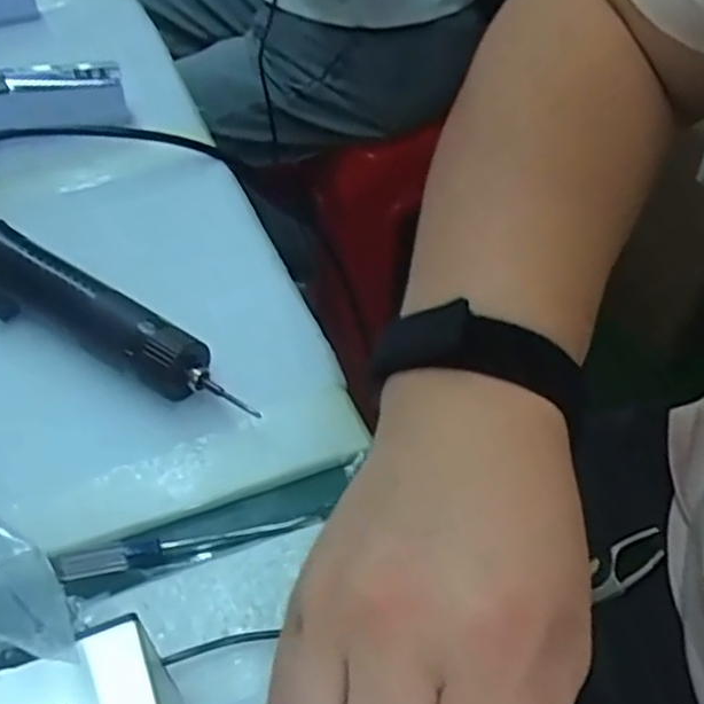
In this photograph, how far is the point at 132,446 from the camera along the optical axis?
37.2 centimetres

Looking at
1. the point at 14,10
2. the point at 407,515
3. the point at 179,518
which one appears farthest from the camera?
the point at 14,10

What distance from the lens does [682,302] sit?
448mm

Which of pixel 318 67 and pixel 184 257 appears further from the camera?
pixel 318 67

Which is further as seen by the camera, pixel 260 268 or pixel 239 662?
pixel 260 268

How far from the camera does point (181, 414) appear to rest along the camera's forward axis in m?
0.377

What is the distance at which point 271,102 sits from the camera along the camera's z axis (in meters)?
0.833

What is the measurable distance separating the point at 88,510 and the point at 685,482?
0.294m

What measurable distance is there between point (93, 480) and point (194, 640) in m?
0.099

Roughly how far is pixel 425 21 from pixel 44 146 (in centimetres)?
47.5

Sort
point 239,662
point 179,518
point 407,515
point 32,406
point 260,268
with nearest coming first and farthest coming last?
point 407,515 → point 239,662 → point 179,518 → point 32,406 → point 260,268

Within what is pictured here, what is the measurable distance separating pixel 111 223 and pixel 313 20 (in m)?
0.413

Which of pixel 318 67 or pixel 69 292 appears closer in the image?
pixel 69 292

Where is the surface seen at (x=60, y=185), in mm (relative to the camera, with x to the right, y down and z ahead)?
(-197, -112, 511)

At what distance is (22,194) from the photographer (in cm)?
50.6

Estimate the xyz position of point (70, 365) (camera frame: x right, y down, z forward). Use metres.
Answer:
(-0.149, 0.007, 0.398)

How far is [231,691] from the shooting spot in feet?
0.951

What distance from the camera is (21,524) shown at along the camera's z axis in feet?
1.111

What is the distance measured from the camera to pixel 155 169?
526 mm

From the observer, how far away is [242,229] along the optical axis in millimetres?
508

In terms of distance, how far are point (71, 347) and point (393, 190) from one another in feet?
1.999

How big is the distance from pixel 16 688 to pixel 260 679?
0.099 m

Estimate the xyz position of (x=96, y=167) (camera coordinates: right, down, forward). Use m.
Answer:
(-0.175, -0.126, 0.521)
